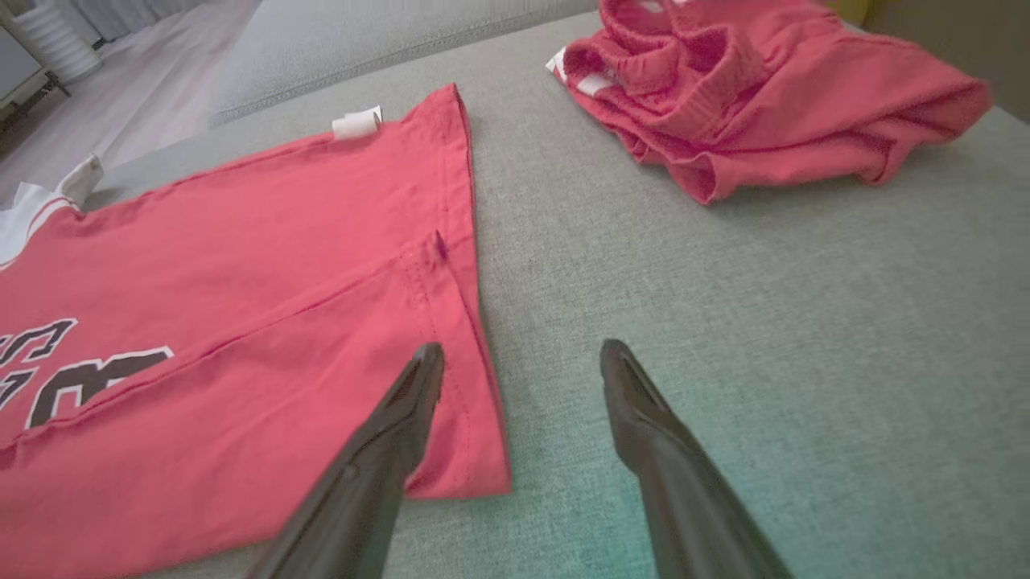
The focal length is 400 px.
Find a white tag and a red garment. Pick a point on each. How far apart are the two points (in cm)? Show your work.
White tag: at (356, 125), depth ≈ 23.1 cm
Red garment: at (259, 286), depth ≈ 18.5 cm
Offset across the image ≈ 10.2 cm
Depth offset = 23.1 - 18.5 = 4.6 cm
Straight-line distance = sqrt(offset across the image^2 + depth offset^2) = sqrt(10.2^2 + 4.6^2) = 11.2 cm
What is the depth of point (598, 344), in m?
0.148
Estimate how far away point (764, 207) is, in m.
0.169
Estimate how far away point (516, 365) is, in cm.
14.8
